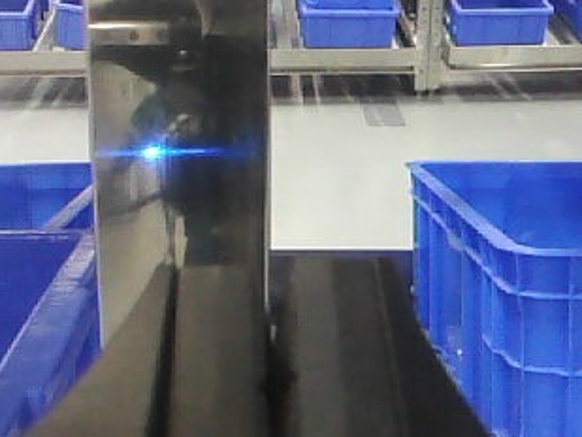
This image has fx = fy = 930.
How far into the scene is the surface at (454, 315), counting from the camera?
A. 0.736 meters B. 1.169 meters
A

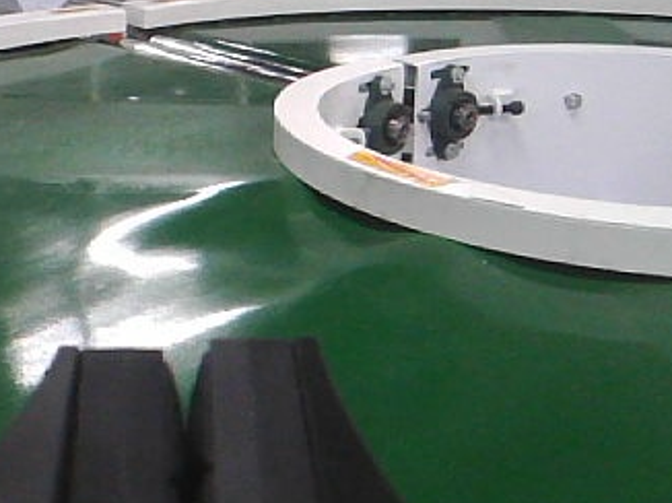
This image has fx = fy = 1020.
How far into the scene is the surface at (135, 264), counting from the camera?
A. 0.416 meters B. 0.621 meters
B

